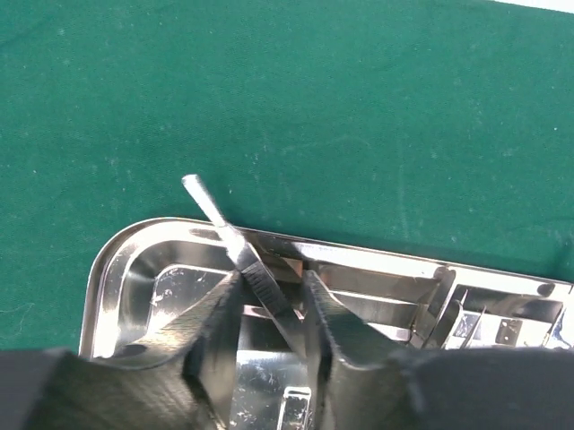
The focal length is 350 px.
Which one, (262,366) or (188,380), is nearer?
(188,380)

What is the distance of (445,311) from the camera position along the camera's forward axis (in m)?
0.15

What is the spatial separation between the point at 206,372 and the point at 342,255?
84 mm

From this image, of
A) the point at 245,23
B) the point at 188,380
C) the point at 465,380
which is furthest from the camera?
the point at 245,23

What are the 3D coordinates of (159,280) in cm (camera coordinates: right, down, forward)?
(-5.8, 2.7, 15.0)

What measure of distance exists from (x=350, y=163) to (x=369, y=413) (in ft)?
0.37

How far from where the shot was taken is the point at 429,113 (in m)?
0.14

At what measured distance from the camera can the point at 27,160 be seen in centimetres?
14.4

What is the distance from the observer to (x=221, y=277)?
0.493 ft

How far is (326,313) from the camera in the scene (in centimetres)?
9.6

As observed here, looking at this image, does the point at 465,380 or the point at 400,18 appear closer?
the point at 465,380

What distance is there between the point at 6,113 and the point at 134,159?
55 millimetres

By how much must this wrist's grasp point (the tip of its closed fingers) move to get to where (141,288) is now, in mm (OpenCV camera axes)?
(-57, 6, 1)

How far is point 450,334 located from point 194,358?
0.415 feet

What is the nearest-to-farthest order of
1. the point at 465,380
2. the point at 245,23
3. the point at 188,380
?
1. the point at 465,380
2. the point at 188,380
3. the point at 245,23

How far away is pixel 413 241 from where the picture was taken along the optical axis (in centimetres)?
15.0

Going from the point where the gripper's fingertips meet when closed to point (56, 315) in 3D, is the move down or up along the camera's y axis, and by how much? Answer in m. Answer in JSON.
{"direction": "down", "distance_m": 0.018}

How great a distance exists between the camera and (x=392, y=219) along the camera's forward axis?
14.9 centimetres

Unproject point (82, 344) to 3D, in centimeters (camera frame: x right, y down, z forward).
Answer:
(-8.9, 5.3, 14.6)

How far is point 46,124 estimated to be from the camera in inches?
5.63

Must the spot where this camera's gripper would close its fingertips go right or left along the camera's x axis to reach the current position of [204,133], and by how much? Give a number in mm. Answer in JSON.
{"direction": "left", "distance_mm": 28}

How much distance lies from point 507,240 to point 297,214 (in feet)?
0.30

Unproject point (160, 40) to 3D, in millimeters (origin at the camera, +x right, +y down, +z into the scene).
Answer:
(-53, -72, 140)

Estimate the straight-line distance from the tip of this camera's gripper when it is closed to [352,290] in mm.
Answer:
35

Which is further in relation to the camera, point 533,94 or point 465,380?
point 533,94

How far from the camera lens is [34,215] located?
0.15 metres

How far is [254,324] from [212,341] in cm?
7.4
